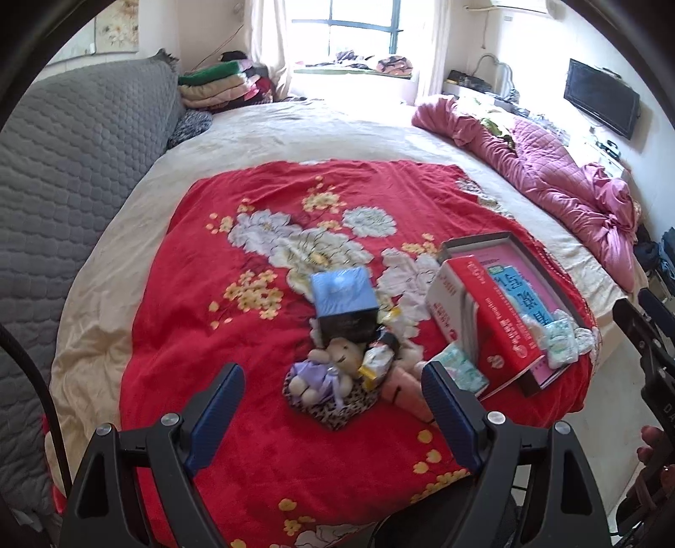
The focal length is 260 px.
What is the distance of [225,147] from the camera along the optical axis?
0.807 m

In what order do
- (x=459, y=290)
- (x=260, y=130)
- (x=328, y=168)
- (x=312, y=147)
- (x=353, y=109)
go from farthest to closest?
(x=353, y=109) > (x=260, y=130) > (x=312, y=147) > (x=328, y=168) > (x=459, y=290)

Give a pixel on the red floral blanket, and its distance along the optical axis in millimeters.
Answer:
(236, 321), 350 millimeters

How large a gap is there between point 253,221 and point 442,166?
0.623m

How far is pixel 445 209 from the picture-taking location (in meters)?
0.564

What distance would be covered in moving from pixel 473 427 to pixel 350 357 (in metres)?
0.229

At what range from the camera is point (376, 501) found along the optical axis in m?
0.215

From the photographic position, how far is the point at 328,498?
0.705ft

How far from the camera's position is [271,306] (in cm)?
38.1

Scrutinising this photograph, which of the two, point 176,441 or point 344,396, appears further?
point 344,396

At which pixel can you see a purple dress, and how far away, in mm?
[327,369], 290 mm

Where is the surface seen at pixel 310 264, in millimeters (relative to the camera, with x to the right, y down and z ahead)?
(-41, -52, 432)

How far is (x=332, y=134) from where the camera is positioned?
0.900 m

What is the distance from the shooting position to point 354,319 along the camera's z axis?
0.315 metres

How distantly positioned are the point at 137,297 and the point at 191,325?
0.147 m

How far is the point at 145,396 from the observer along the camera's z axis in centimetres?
25.3

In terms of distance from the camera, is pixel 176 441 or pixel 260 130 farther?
pixel 260 130

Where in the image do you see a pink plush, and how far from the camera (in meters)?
[405,390], 0.271 meters

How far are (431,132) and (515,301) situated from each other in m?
1.071

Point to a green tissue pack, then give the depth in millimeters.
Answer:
[460,369], 277 millimeters

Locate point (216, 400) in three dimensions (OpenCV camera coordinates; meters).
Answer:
(-0.046, 0.041, 0.086)

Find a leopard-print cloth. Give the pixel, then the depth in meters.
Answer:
(333, 411), 0.262 meters

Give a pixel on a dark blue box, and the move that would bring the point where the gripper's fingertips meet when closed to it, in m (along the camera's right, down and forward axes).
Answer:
(344, 302), offset (0.012, -0.026, 0.184)
